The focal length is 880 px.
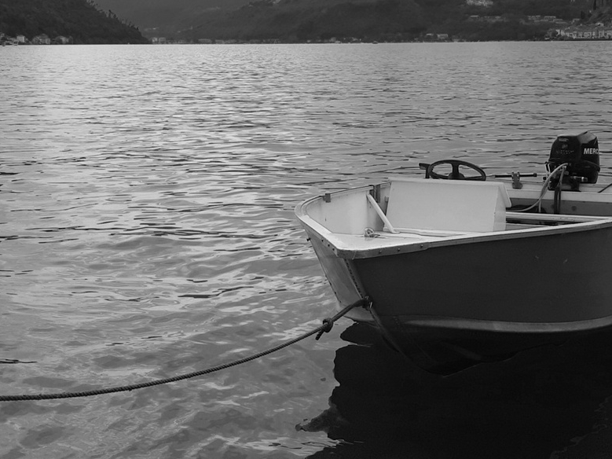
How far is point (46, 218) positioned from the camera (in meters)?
15.7

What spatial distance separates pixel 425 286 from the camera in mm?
7321

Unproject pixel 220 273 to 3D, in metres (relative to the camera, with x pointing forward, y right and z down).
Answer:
(11.87, -1.15, 0.58)

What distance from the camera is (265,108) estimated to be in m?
40.8

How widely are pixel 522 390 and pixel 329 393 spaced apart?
1.81m

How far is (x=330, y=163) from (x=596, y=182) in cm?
1114

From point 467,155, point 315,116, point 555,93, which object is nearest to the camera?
point 467,155

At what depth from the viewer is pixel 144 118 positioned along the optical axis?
36792mm

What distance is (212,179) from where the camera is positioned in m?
19.9

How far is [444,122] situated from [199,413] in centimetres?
2740

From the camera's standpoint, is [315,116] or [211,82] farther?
[211,82]

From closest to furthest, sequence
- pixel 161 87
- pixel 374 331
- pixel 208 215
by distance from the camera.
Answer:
pixel 374 331 → pixel 208 215 → pixel 161 87

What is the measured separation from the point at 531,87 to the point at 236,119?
82.4ft

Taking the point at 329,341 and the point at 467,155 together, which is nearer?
the point at 329,341

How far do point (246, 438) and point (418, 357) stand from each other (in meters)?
1.74

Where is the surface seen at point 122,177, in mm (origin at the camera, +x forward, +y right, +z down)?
(20381, -4247, -1232)

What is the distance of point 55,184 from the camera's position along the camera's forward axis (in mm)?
19462

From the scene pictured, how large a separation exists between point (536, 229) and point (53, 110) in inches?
1441

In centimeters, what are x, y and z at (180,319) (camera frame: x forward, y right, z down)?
(994, -141, 100)

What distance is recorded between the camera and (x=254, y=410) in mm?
7693

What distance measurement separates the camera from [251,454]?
22.5 feet

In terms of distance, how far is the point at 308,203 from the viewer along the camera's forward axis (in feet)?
29.8

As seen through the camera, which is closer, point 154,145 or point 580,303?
point 580,303
